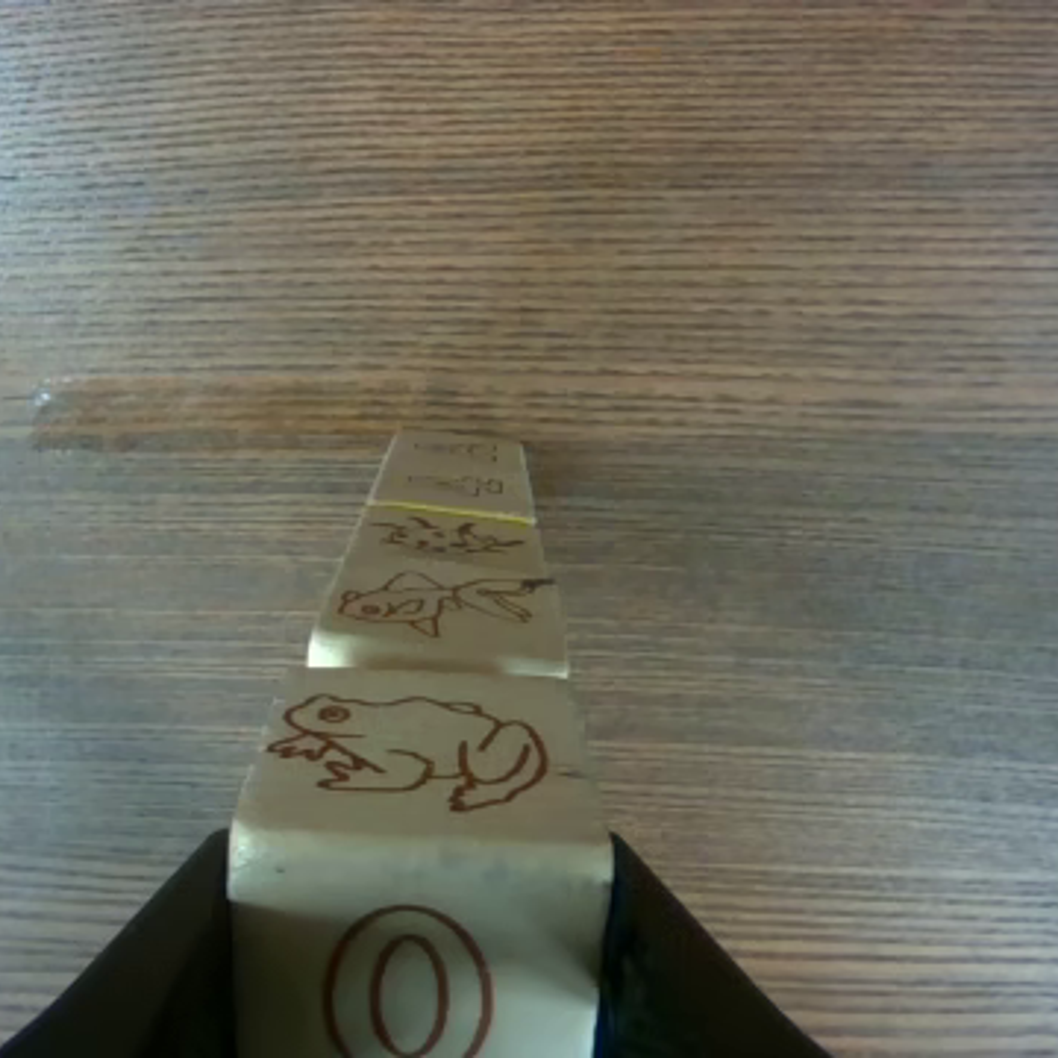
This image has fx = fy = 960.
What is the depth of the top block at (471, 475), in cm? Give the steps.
Physical size ≈ 2.8 cm
Endpoints: (384, 466), (527, 482)
Size in the image = √((527 - 384)² + (482 - 466)²) = 144 px
Distance = focal length · physical size / size in the image = 960 · 2.8 / 144 = 18.7 cm
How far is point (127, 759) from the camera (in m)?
0.259
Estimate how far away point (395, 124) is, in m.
0.202
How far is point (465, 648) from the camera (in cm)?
11.0
